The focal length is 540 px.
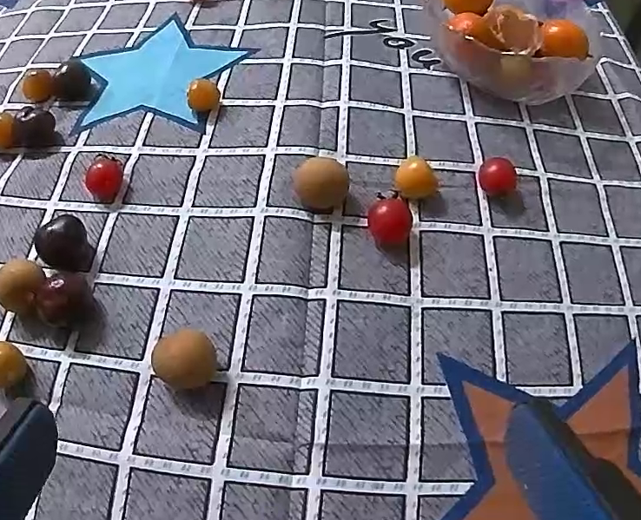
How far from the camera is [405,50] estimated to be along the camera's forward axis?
35.3cm

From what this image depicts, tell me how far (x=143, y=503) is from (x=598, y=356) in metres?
0.22

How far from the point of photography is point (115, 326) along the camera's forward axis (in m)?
0.23

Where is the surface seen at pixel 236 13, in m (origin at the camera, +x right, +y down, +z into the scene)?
(-0.061, -0.188, 0.374)

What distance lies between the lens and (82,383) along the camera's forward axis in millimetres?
216

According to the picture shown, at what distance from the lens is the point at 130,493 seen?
19.3cm

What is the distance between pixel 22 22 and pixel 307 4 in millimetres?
247

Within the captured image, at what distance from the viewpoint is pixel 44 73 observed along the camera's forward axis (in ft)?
1.02

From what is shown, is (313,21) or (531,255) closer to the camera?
(531,255)

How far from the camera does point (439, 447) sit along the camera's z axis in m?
0.21

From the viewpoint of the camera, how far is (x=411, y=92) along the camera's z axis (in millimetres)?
327

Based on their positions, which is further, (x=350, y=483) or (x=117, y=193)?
(x=117, y=193)

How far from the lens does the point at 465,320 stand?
0.793ft

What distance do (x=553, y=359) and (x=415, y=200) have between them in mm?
109

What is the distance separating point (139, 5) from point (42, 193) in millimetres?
201

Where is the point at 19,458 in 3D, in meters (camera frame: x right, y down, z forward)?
(-0.059, 0.040, 0.089)

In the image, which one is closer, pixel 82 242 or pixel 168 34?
pixel 82 242
